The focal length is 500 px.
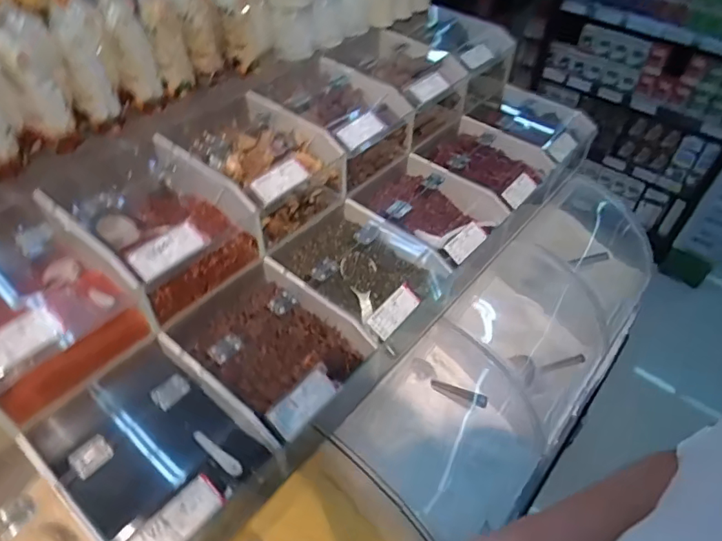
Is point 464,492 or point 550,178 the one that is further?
point 550,178

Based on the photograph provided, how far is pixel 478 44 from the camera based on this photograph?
106.5cm

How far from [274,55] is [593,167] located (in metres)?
1.489

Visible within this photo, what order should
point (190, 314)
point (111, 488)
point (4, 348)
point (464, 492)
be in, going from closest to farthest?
point (4, 348)
point (111, 488)
point (190, 314)
point (464, 492)

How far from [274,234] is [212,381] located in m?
0.262

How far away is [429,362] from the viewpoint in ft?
3.185

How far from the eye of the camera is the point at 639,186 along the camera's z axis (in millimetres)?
2001

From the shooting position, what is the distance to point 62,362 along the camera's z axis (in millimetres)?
621

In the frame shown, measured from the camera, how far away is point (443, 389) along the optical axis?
3.016 feet

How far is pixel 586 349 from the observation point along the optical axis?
43.20 inches

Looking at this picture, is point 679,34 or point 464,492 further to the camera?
point 679,34

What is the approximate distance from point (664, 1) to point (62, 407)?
5.674 feet

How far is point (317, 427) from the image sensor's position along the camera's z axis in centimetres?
77.1

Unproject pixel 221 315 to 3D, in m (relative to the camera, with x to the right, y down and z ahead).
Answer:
(-0.210, 0.068, 0.760)

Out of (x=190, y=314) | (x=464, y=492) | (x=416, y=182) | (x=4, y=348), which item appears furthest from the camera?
(x=416, y=182)

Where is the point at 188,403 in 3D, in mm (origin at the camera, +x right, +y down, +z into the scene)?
(-234, 181, 685)

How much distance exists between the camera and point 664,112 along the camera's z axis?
1.736m

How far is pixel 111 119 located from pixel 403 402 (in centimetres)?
67.0

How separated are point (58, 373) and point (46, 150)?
0.421 m

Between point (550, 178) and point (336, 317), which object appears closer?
point (336, 317)

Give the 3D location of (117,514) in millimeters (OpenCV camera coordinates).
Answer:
(-293, 293, 606)

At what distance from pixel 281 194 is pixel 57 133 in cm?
35.5

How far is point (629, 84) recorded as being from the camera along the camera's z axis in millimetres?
1804
